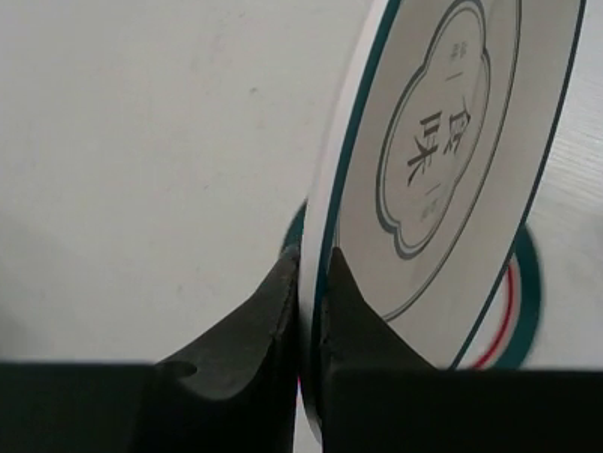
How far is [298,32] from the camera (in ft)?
1.618

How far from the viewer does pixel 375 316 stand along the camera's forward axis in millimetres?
99

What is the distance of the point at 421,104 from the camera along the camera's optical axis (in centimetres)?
16.2

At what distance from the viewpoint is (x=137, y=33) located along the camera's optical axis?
55.1 cm

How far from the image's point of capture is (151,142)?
53.8 cm

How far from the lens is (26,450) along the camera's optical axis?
3.3 centimetres

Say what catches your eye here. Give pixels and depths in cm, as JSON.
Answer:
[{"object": "drawing plate", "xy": [453, 127], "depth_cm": 18.0}]

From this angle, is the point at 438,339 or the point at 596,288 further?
the point at 596,288

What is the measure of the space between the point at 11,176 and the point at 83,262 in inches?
4.86

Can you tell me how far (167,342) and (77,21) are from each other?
32.1 cm

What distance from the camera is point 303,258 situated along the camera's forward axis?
11.4 centimetres

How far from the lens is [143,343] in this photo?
1.738 ft

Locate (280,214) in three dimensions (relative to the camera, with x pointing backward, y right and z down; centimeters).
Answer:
(-49.1, -1.7, -1.0)

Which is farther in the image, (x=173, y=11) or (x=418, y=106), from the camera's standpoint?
(x=173, y=11)

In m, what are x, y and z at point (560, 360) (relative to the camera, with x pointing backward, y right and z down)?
(-0.410, 0.183, 0.095)

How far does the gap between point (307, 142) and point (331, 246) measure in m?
0.379

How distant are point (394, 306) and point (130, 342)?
0.396m

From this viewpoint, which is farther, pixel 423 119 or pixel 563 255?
pixel 563 255
